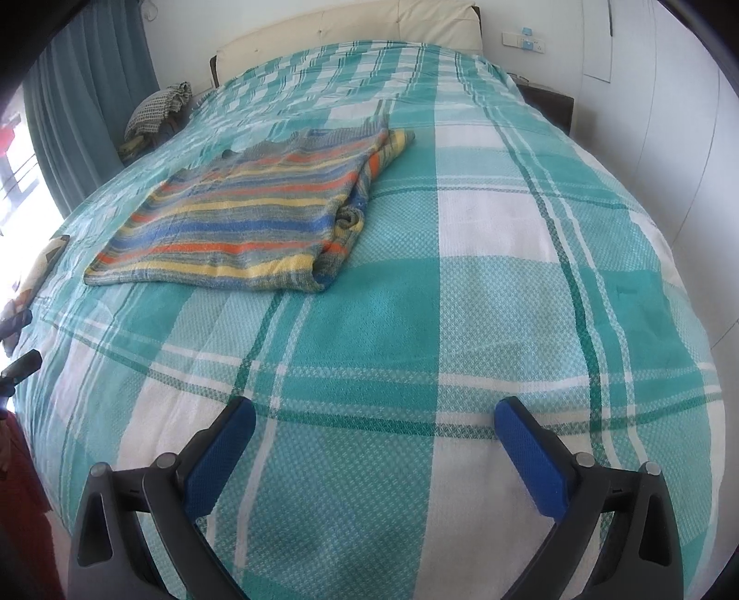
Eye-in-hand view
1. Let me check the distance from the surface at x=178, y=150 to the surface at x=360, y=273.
0.909 m
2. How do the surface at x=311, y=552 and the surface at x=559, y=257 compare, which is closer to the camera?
the surface at x=311, y=552
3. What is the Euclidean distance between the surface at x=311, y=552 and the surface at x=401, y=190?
0.223 m
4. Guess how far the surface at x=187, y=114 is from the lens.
1.496 m
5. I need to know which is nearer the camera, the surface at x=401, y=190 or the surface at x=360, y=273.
the surface at x=360, y=273
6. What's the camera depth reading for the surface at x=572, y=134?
1.126 m
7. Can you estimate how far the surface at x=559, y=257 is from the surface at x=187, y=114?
2.659 m
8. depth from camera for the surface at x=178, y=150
0.621 m
